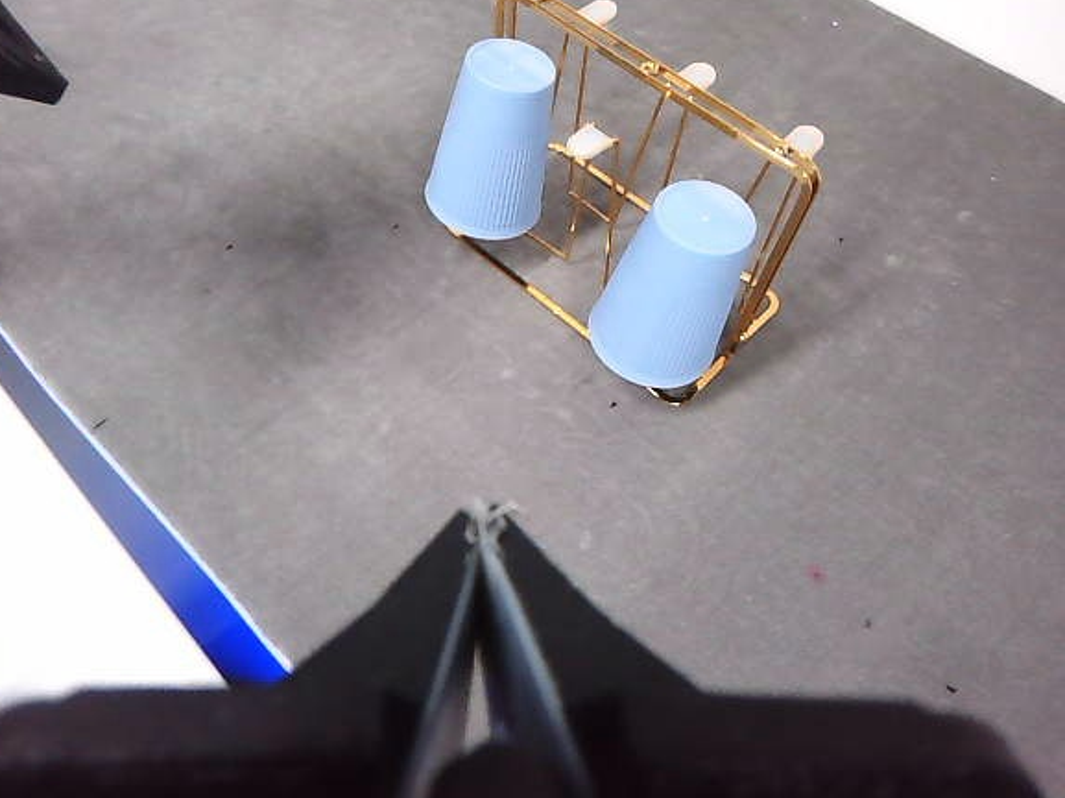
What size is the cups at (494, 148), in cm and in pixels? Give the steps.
True span: about 12.4 cm
Endpoints: (473, 236), (522, 41)
Span in pixels = sqrt((522 - 473)^2 + (236 - 41)^2) = 201 px
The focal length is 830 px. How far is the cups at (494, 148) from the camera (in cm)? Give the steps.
Distance from the camera = focal length * true span / span in pixels = 830 * 12.4 / 201 = 51.2 cm
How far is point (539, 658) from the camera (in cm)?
8.5
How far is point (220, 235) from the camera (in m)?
0.60
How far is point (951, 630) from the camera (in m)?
0.48
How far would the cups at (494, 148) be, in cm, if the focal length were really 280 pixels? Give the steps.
Distance from the camera = focal length * true span / span in pixels = 280 * 12.4 / 201 = 17.3 cm
